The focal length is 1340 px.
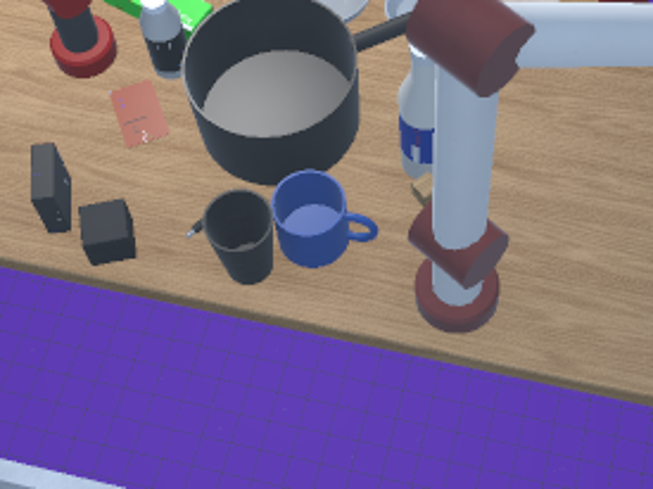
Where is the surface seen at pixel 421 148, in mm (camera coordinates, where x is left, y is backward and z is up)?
(-107, -1497, 108)

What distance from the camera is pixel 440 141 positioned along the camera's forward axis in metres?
1.175

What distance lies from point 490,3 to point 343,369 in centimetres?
146.9

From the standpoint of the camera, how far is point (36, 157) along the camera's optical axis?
1517mm

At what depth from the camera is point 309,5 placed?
1.562 meters

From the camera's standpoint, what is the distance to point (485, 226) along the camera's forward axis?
1326 mm

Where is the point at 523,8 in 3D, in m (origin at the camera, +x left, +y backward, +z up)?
(-0.157, -1.057, 0.188)

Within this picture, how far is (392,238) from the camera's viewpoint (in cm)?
153.3

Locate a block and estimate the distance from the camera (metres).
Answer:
(108, 231), 1.505 metres

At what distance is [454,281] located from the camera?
1.397m

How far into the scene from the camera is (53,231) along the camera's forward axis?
5.125 ft

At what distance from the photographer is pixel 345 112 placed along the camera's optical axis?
151.3 cm
